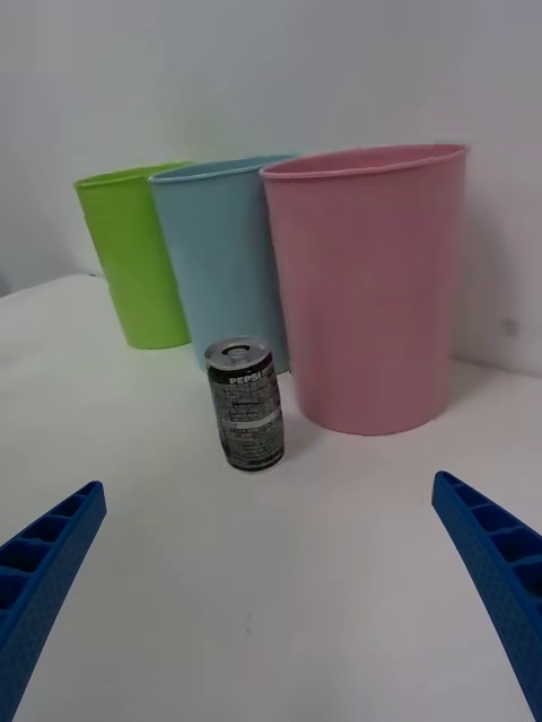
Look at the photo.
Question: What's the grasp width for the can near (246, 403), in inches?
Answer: Roughly 2.0 inches.

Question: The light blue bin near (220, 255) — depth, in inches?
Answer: Roughly 17.2 inches.

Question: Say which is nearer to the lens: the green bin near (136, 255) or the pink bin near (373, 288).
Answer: The pink bin.

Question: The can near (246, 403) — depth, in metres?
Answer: Roughly 0.339 metres.

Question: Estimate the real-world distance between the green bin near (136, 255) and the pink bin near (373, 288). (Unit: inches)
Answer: Roughly 13.2 inches.

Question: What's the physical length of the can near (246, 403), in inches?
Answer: Roughly 4.4 inches.

